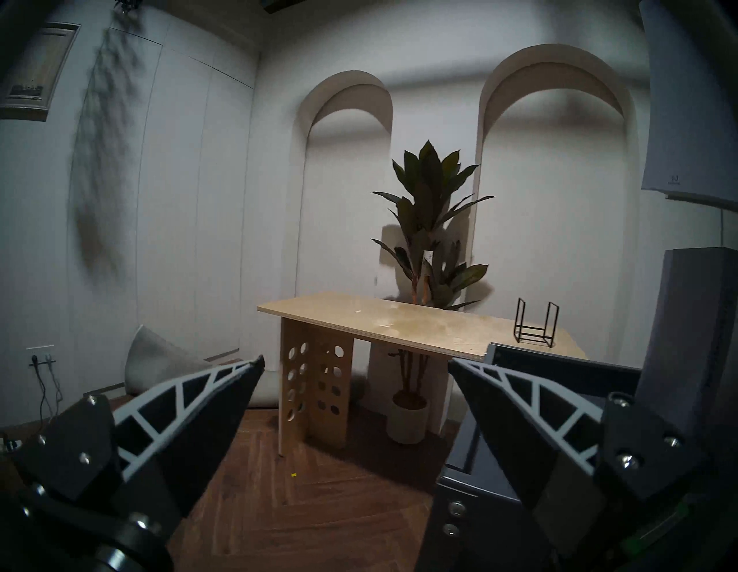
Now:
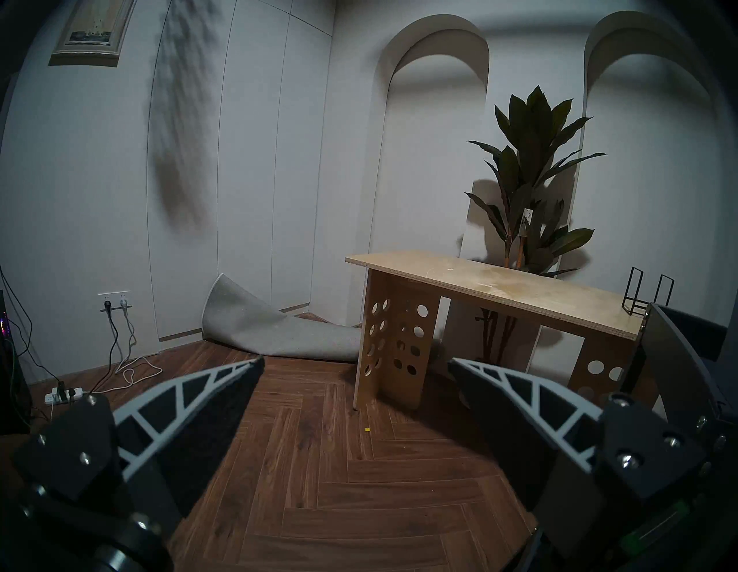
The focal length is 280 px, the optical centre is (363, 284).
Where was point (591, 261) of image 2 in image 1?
[493, 292]
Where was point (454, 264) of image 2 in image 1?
[363, 306]
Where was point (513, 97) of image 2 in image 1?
[407, 152]
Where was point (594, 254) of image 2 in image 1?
[494, 286]
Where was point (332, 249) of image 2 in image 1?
[258, 293]
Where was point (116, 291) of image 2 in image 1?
[40, 345]
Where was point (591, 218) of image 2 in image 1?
[488, 254]
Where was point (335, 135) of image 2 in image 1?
[257, 184]
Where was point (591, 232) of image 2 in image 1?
[485, 267]
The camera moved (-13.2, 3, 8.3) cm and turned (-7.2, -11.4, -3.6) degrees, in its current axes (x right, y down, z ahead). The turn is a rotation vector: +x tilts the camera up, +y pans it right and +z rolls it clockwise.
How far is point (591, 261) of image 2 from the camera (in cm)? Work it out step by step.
Match in image 1: (493, 292)
Lens distortion: too large to triangulate
Depth by eye: about 130.2 cm
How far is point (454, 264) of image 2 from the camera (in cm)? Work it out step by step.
Match in image 1: (363, 306)
Lens distortion: small
Corrected for the turn = (363, 306) rotated by (7.2, 11.4, 3.6) degrees = (419, 272)
Shift in x = 419 - 454 = -35 px
Pixels from centre = 419 - 363 = 56 px
Depth = (focal length * move right - pixels from centre * move ahead) / shift = (280 * (-13.2) - 56 * 8.3) / (-35) = (-3696 - 464.8) / (-35) = -4160.8 / (-35) = 118.9 cm
